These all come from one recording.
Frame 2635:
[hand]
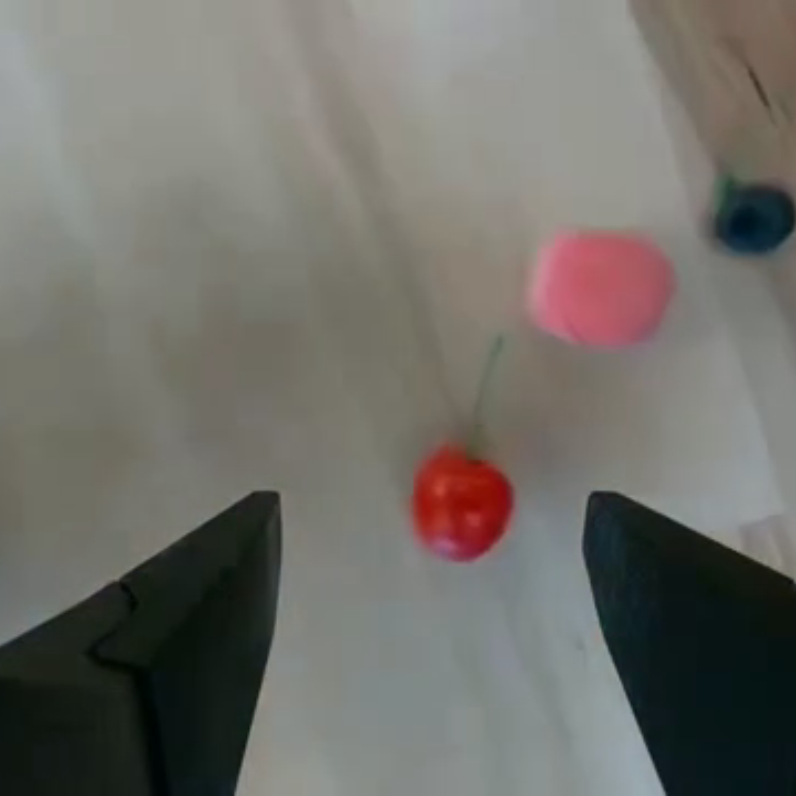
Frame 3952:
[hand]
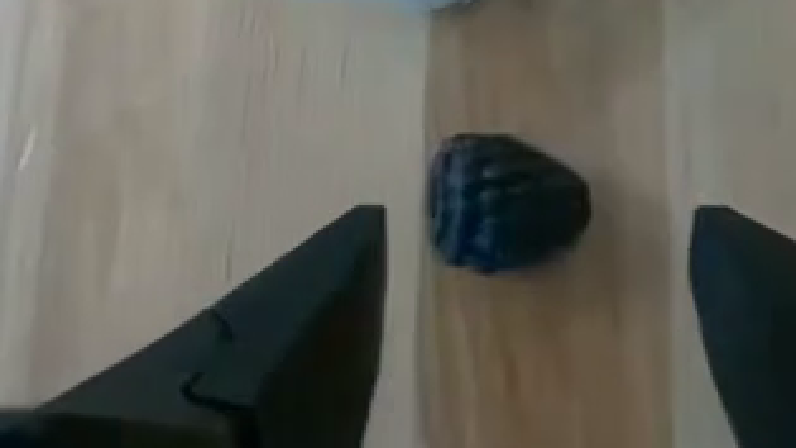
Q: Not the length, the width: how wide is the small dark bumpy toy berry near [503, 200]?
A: ~2.7 cm.
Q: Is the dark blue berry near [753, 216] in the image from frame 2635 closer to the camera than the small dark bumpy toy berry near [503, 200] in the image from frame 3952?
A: No.
